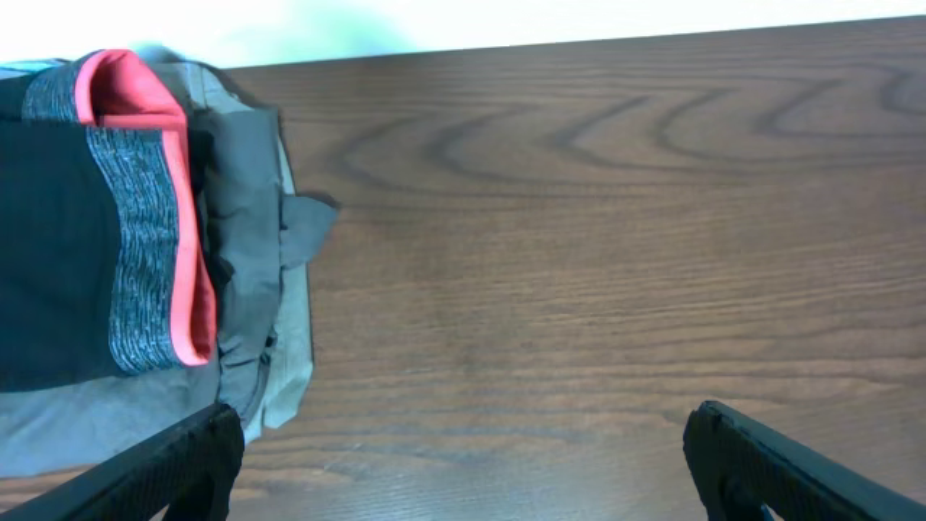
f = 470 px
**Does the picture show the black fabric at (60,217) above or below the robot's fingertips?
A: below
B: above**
B: above

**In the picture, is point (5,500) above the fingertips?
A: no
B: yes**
A: no

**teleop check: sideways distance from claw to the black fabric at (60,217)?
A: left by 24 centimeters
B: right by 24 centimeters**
A: left by 24 centimeters

